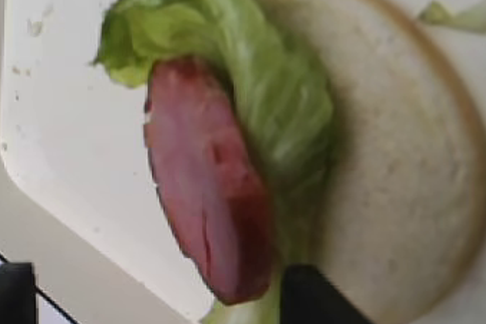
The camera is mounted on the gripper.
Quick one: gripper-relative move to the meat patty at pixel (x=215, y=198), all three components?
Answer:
To get to the meat patty at pixel (x=215, y=198): 0.5 inches to the right, 0.2 inches up and 1.3 inches forward.
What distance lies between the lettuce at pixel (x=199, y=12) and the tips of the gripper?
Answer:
My estimate: 2.6 inches.
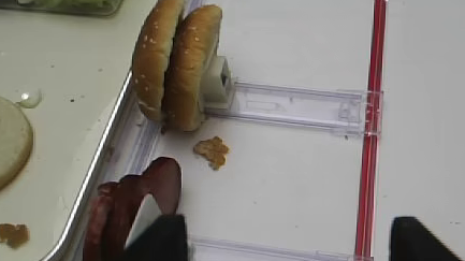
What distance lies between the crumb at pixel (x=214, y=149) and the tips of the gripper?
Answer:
My estimate: 10.6 inches.
